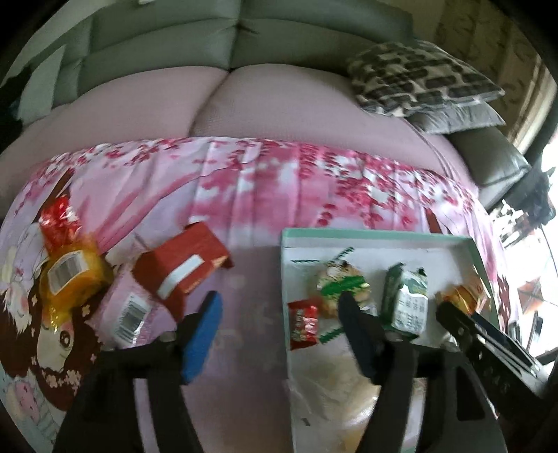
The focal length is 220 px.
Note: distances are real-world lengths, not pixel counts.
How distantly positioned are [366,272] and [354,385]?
0.113 metres

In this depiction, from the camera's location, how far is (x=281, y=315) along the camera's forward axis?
0.559 feet

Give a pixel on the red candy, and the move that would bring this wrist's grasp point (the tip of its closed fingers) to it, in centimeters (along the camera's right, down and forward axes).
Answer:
[304, 324], offset (2.0, 2.8, 1.9)

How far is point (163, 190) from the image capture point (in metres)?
0.216

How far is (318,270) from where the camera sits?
0.604 feet

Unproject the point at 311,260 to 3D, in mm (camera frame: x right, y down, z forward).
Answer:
(30, 19, 190)

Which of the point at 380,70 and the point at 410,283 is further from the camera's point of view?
the point at 380,70

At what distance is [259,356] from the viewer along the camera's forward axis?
0.150 meters

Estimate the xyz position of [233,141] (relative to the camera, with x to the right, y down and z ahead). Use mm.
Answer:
(-65, -144, 286)

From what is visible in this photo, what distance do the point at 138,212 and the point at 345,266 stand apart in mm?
219

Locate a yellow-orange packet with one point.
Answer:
[73,275]

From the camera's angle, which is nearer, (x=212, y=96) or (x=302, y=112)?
(x=302, y=112)

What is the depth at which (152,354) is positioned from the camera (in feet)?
0.202

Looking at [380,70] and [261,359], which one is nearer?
[261,359]

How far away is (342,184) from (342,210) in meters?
0.046

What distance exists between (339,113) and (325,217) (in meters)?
0.274

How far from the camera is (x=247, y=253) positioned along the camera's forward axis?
0.637ft

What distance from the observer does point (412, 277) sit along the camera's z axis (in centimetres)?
17.2

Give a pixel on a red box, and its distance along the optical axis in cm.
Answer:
[181,268], 13.8 cm

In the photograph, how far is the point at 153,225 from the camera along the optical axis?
0.194 meters

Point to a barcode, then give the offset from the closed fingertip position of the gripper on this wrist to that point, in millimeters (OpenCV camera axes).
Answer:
[126, 310], offset (-112, 17, -8)
